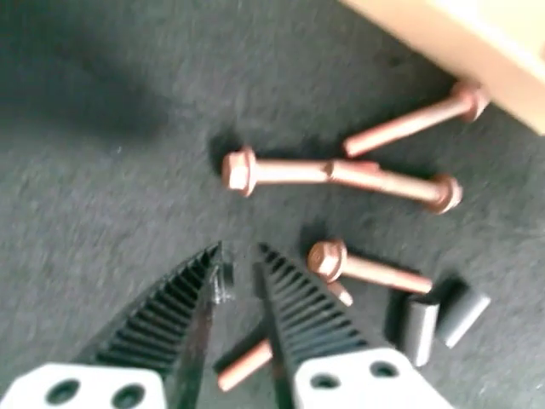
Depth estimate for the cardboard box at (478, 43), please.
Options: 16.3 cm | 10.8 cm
16.3 cm

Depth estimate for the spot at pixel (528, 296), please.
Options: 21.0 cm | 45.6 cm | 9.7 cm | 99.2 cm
21.0 cm

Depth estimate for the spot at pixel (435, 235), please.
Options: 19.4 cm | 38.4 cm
19.4 cm

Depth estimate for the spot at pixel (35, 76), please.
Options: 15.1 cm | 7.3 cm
15.1 cm

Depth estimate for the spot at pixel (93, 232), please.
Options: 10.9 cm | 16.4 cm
16.4 cm

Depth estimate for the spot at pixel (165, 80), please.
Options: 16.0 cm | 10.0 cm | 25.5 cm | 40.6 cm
16.0 cm

